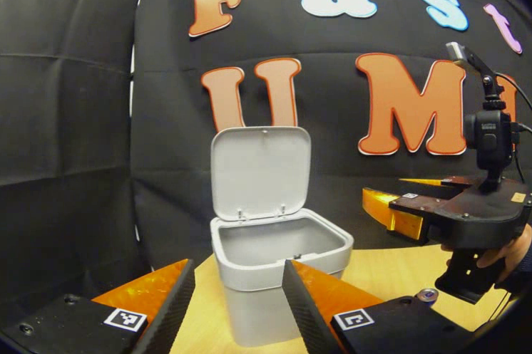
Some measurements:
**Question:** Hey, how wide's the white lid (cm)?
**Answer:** 21.9cm.

